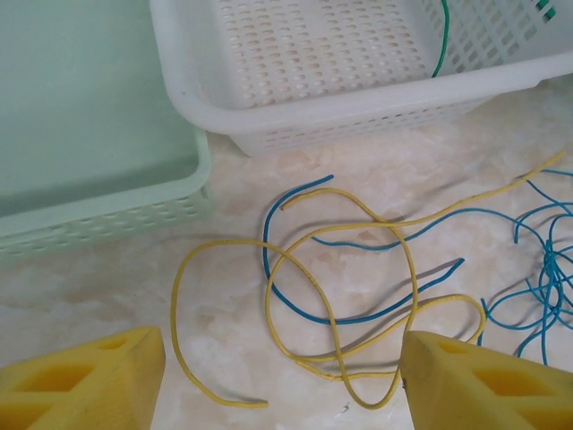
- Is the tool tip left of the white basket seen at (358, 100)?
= Yes
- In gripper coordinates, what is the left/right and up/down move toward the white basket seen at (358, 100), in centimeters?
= right by 3.9, up by 4.6
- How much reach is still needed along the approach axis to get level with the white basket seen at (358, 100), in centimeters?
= 12.2
